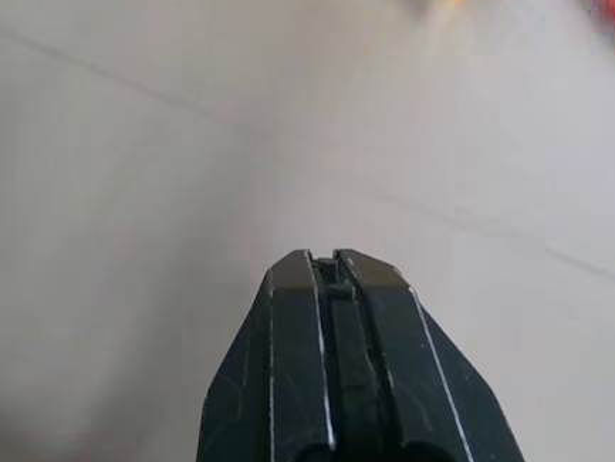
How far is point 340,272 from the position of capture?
0.085 m

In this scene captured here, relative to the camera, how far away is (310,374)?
2.46 inches

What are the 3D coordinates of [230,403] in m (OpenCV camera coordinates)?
(-0.009, 0.019, 0.062)

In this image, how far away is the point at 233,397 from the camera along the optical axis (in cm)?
6.3

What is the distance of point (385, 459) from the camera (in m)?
0.059

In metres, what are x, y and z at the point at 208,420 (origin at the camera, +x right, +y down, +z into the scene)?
(-0.011, 0.020, 0.060)

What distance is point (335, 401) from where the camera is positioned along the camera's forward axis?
0.203 ft

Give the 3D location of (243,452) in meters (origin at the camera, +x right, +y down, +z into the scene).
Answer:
(-0.007, 0.023, 0.058)

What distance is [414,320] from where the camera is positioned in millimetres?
71

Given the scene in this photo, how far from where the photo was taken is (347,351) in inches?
2.64

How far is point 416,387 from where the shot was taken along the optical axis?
0.204ft

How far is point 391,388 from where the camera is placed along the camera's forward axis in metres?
0.061
